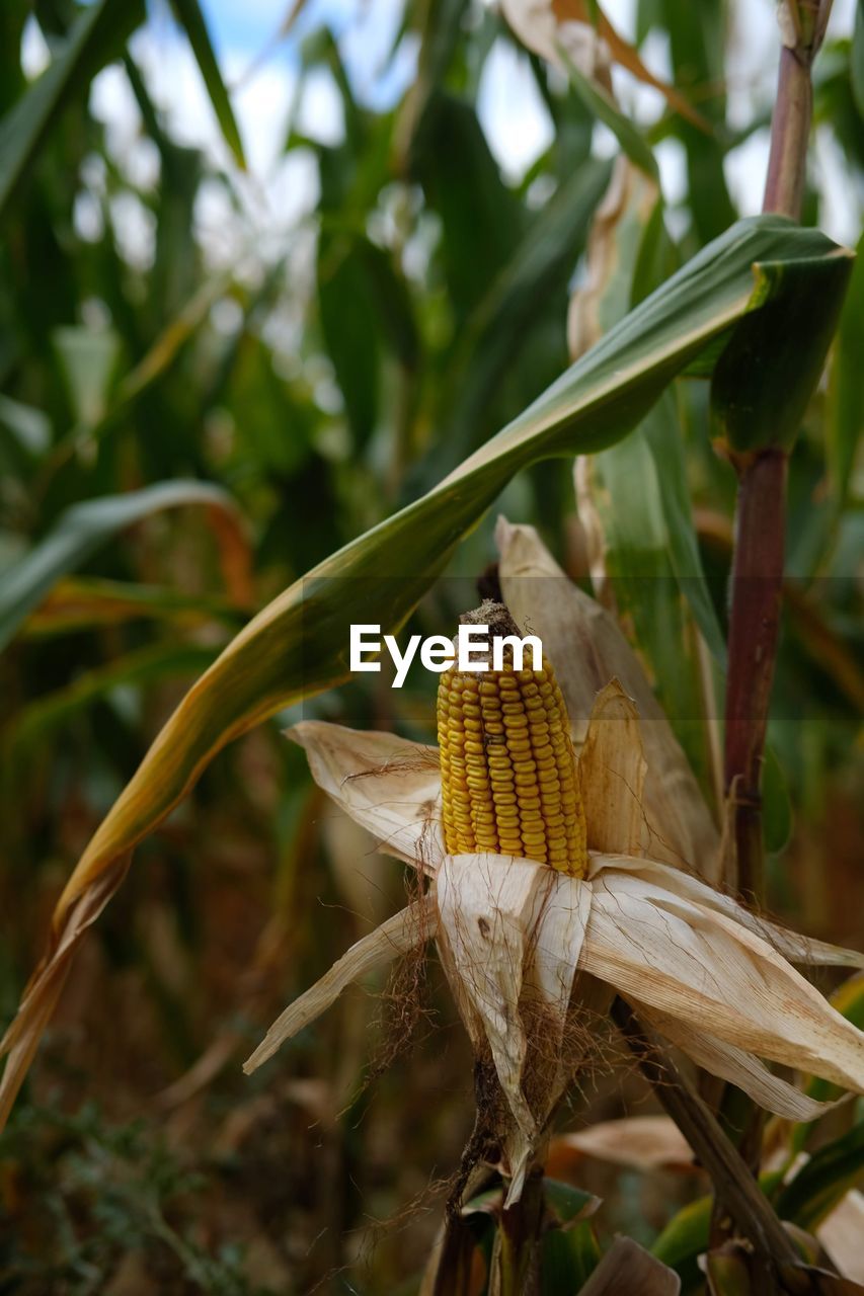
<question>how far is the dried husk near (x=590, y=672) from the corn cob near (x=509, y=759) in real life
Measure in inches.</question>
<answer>3.4 in</answer>
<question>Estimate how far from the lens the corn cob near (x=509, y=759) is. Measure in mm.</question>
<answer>459 mm</answer>
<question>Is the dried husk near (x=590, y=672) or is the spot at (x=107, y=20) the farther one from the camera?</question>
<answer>the spot at (x=107, y=20)</answer>
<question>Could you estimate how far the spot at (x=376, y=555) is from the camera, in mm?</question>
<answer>493 mm</answer>
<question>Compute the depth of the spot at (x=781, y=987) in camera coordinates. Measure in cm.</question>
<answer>45.5 cm</answer>
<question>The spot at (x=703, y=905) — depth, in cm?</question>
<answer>47.7 cm</answer>
